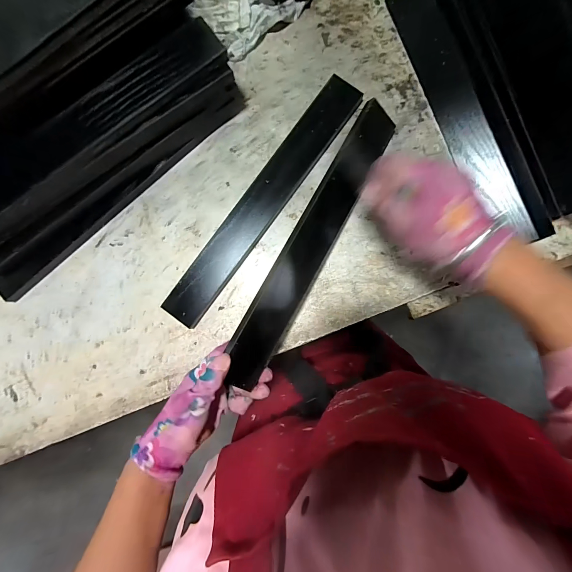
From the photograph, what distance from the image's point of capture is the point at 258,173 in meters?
0.385

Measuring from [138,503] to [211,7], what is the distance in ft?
1.995

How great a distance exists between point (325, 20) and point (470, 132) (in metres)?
0.259

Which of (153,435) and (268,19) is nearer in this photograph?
(153,435)

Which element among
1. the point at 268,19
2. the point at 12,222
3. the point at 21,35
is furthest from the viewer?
the point at 268,19

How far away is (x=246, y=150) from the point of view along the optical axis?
0.399 meters

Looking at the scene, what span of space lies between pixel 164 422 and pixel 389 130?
17.52 inches

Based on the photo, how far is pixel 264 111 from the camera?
40.0cm

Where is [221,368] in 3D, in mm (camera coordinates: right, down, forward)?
(-67, 86, 296)

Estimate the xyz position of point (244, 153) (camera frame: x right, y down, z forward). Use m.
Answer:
(-0.059, -0.186, 0.399)

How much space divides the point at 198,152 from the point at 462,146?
37.0 cm

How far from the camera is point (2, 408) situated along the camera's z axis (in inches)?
15.51

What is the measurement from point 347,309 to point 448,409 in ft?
0.679

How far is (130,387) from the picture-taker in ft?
1.279

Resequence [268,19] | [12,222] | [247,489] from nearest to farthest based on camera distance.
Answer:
[247,489] → [12,222] → [268,19]

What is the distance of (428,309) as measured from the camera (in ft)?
1.310

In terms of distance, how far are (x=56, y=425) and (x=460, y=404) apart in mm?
490

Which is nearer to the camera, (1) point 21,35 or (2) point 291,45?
(1) point 21,35

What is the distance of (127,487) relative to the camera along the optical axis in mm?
266

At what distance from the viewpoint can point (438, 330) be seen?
4.487ft

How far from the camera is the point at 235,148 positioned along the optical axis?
0.399m

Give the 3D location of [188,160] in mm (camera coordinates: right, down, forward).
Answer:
(-142, -183, 415)
